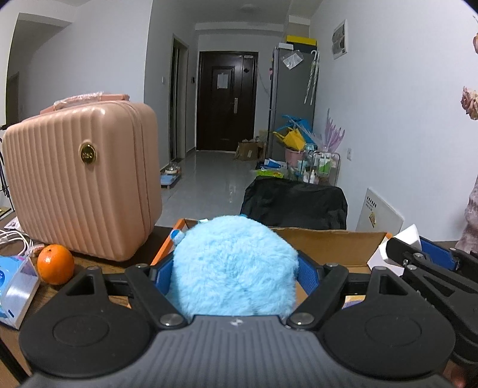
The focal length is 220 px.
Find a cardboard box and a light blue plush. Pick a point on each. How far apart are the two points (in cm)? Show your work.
Cardboard box: at (351, 249), depth: about 31.4 cm
Light blue plush: at (233, 267), depth: about 11.5 cm
Offset in the image plane: about 18.5 cm
Depth offset = 31.4 - 11.5 = 19.9 cm
Total distance = sqrt(offset in the image plane^2 + depth offset^2) = sqrt(18.5^2 + 19.9^2) = 27.2 cm
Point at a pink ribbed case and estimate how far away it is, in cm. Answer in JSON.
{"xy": [102, 208], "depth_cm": 25.3}
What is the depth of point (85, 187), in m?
0.24
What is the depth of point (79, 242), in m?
0.28
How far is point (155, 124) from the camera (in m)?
0.33
